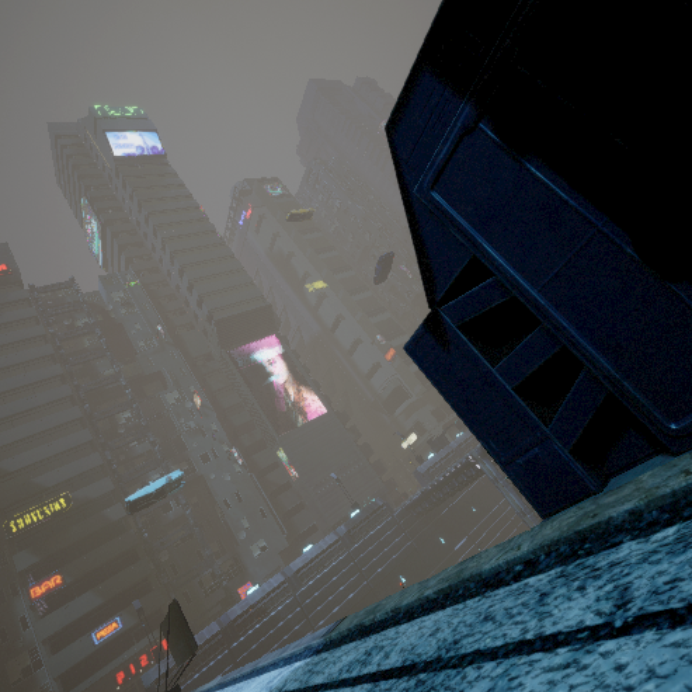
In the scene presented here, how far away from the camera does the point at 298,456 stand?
5788 cm

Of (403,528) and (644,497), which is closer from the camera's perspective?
(644,497)

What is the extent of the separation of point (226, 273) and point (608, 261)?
6971 cm

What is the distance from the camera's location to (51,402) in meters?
49.7

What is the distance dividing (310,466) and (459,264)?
190 ft

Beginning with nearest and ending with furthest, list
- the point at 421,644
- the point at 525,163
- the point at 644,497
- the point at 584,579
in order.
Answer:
1. the point at 584,579
2. the point at 644,497
3. the point at 525,163
4. the point at 421,644

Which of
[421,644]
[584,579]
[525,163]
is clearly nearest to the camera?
[584,579]

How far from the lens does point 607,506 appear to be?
1.78 m

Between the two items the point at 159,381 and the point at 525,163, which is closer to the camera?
the point at 525,163

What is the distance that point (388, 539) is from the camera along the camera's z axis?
145 ft

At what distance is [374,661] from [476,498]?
52.5m

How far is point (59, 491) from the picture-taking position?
45496 mm

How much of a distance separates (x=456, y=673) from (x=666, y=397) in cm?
124

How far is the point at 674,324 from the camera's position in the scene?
1.63 meters

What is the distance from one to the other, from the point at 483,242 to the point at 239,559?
183ft

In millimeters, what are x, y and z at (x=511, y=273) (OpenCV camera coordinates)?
(763, -342, 2037)

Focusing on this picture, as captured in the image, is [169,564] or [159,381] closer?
[169,564]

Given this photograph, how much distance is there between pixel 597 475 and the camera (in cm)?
213

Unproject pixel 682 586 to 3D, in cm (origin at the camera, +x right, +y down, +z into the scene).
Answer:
(75, 53, 104)

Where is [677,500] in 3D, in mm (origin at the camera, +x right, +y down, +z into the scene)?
(1070, 493, 1477)

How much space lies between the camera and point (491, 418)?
241 cm

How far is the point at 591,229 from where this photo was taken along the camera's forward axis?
1.72 m

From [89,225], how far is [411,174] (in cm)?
9201
